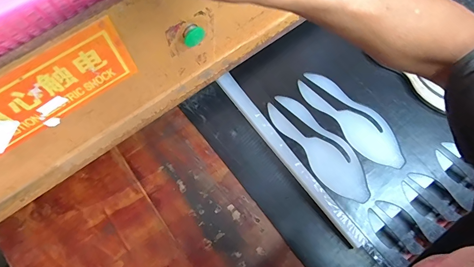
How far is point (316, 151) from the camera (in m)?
0.685
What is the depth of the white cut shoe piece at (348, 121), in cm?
70.9
